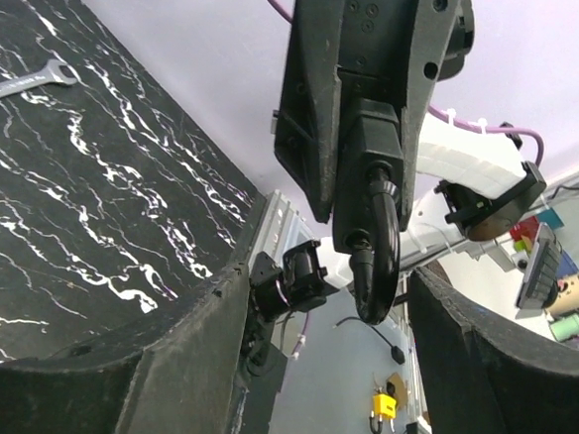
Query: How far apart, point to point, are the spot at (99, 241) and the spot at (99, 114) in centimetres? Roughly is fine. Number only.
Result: 20
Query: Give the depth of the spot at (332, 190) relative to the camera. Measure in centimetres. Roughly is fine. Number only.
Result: 18
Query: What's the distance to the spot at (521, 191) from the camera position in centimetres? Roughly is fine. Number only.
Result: 46
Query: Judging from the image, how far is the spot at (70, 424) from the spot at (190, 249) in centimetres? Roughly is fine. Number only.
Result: 59
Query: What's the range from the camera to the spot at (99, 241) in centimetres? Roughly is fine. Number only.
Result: 53
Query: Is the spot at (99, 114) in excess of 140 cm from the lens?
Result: No.
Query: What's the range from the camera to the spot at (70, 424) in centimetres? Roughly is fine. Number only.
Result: 6
